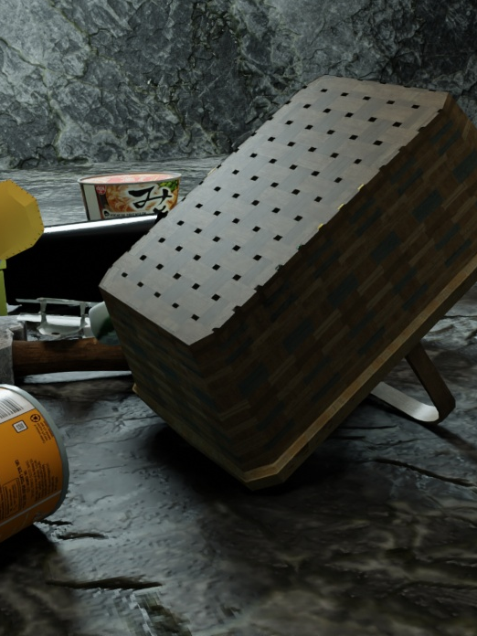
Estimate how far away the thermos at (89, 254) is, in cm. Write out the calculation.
Edges: (8, 302), (157, 219)
Physical size across the view ≈ 17.8 cm
Size in pixels = sqrt((157 - 8)^2 + (302 - 219)^2) = 171 px
Focal length ≈ 840 px
Distance = focal length * physical size / size in pixels = 840 * 17.8 / 171 = 87.4 cm
